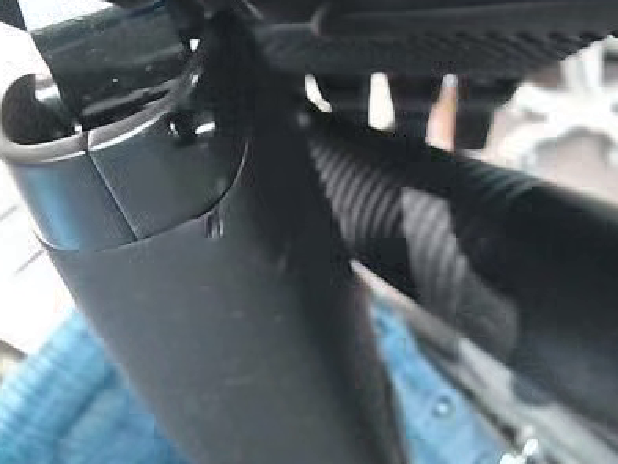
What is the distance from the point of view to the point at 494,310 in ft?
0.243

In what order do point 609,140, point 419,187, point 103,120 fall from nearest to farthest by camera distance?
1. point 103,120
2. point 419,187
3. point 609,140

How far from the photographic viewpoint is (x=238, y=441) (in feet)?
0.255

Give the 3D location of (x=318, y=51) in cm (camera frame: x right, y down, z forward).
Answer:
(0.2, -2.9, 7.6)

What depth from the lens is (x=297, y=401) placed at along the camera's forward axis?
0.075 metres

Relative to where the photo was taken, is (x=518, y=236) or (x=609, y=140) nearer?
(x=518, y=236)

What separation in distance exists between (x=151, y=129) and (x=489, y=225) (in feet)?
0.176

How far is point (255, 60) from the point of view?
0.213 feet

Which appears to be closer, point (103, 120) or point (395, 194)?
point (103, 120)

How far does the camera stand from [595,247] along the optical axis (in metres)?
0.067

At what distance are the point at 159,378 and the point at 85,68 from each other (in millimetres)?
42

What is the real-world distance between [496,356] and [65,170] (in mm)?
69

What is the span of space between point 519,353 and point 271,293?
4.0cm

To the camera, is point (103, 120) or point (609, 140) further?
point (609, 140)

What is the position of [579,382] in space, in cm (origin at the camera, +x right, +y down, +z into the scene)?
(3.9, 2.2, 6.5)

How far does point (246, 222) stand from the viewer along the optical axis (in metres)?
0.061

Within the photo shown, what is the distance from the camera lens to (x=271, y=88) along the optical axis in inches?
2.60

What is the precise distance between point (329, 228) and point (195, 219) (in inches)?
0.83

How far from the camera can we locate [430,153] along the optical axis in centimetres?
9.5

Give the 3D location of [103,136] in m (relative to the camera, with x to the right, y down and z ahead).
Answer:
(-0.023, -0.011, 0.056)

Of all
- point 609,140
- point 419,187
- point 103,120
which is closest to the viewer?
point 103,120

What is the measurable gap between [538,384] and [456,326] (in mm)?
16

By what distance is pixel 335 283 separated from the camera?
0.239 feet
